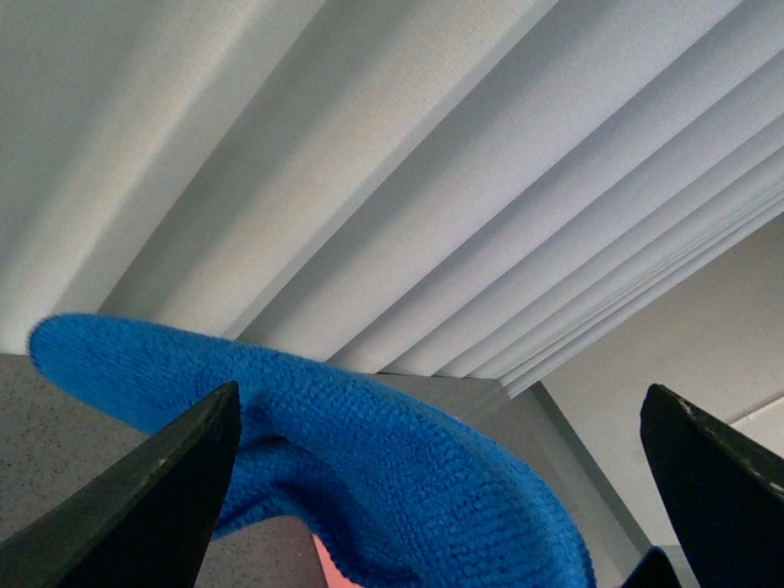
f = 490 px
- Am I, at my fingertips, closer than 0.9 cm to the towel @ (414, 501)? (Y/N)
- N
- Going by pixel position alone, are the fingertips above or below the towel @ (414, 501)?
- above
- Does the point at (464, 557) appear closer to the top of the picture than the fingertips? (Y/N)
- N
